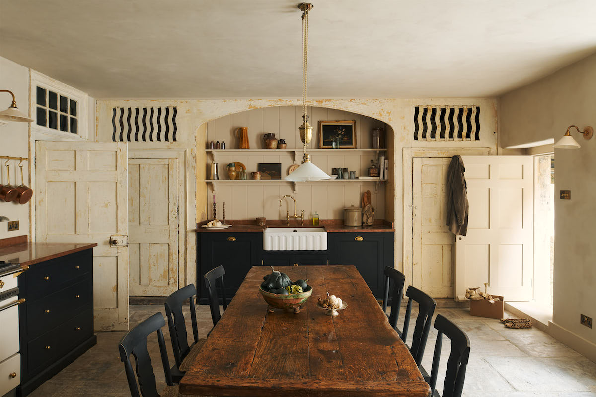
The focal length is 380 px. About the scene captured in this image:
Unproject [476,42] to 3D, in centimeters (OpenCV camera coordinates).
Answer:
(153, -134, 329)

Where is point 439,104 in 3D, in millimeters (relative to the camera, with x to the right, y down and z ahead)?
(1964, -1308, 5332)

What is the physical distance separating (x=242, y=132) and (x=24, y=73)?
8.90 ft

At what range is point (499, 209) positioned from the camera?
16.7 ft

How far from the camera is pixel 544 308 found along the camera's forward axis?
4801 millimetres

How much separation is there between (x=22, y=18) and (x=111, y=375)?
115 inches

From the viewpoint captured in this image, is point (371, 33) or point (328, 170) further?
point (328, 170)

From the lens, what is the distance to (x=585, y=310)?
12.0 ft

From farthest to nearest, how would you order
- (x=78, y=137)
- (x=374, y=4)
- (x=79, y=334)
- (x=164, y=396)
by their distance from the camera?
(x=78, y=137) > (x=79, y=334) > (x=374, y=4) > (x=164, y=396)

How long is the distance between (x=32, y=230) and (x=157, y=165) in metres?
1.73

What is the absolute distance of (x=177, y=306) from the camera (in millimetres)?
2420

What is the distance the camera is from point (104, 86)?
469 cm

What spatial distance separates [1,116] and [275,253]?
3.30 metres

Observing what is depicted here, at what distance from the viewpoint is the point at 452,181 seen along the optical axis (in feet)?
16.9

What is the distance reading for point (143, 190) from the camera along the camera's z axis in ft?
17.5

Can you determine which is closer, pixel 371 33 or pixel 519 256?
pixel 371 33

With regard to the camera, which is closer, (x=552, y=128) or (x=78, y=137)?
(x=552, y=128)

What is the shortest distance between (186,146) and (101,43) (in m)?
2.13

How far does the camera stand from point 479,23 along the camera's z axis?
2.91m

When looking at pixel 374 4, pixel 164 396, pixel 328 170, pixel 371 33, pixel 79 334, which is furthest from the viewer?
pixel 328 170

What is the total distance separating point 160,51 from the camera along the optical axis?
138 inches

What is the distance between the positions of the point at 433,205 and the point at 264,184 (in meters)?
2.48

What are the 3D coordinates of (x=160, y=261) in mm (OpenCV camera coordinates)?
(-1907, 880, 5328)
